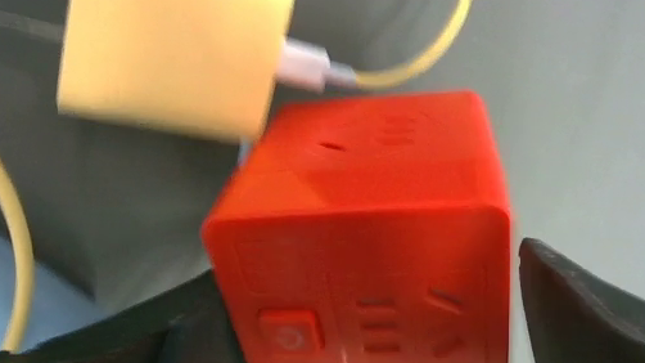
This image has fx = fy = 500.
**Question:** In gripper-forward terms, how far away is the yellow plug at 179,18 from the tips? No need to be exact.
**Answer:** The axial distance from the jaws to the yellow plug at 179,18 is 1 centimetre.

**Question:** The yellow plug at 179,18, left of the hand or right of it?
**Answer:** To reach the yellow plug at 179,18, the hand has to go left.

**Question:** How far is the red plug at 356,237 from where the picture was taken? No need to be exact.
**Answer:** Relative to the camera, the red plug at 356,237 sits at a depth of 9 centimetres.

